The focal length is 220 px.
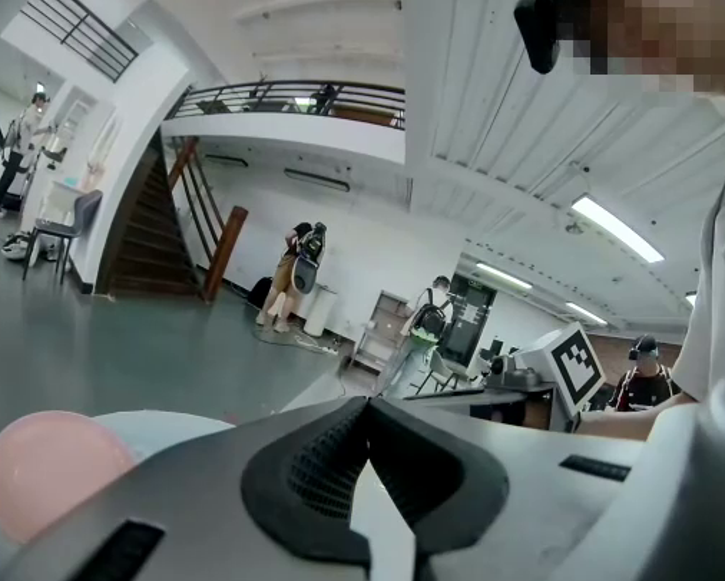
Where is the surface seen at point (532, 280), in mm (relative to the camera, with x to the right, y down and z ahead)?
(3639, -219, 3942)

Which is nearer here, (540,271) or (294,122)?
(294,122)

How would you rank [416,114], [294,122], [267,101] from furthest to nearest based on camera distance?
[267,101] > [294,122] > [416,114]

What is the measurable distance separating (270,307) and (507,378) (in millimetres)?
3097

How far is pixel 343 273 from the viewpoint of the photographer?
364.8 centimetres

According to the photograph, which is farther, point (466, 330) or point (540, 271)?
point (466, 330)

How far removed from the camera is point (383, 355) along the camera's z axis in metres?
3.444

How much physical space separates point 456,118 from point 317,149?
1.801m

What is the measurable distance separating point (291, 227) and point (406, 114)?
2.933 m

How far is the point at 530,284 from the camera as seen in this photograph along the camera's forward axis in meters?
3.657

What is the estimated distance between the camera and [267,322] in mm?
2866

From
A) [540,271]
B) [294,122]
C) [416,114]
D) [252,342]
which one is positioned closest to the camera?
[416,114]

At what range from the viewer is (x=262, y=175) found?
4.135 m

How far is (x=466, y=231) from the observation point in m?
3.443

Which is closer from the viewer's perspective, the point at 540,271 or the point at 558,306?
the point at 540,271

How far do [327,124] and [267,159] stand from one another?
1994mm

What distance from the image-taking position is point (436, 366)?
2.736 meters

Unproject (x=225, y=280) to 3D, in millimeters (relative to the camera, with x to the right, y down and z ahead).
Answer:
(-2825, -209, 4061)

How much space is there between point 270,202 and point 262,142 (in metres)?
1.406

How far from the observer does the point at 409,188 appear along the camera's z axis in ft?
10.444

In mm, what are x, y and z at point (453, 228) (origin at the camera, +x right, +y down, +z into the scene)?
(1557, -1062, 3478)

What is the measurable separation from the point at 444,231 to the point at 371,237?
49.44 inches

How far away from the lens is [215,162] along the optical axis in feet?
13.628
